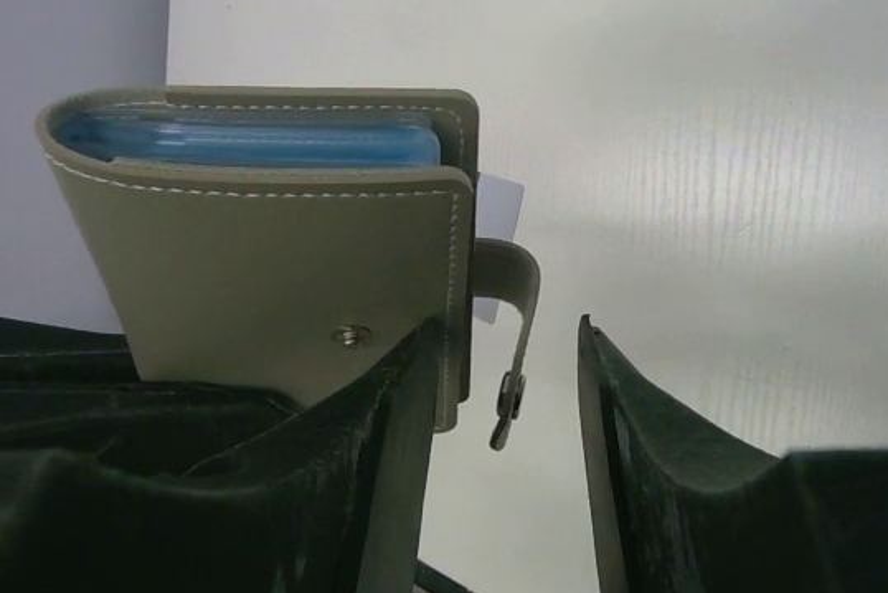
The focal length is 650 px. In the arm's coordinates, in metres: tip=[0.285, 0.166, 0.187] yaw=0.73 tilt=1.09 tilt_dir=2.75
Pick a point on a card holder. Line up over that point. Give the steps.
Card holder: pixel (273, 275)
Spot straight below the gripper: (775, 313)
Error right in the image ≈ -0.021 m
Error up in the image ≈ 0.014 m
Image right, in the arm's axes = (cos(yaw), sin(yaw)) = (cos(0.73), sin(0.73)) = (0.745, 0.667)
Image up, in the arm's axes = (-sin(yaw), cos(yaw)) = (-0.667, 0.745)
Move = error right × image right + error up × image up = -0.021 × (0.745, 0.667) + 0.014 × (-0.667, 0.745) = (-0.025, -0.004) m
Target = tip + move = (0.285, 0.166) + (-0.025, -0.004) = (0.260, 0.162) m
Distance to move = √((-0.025)² + (-0.004)²) = 0.025 m
Already lined up (within 0.02 m)? 0.025 ≥ 0.02, so no
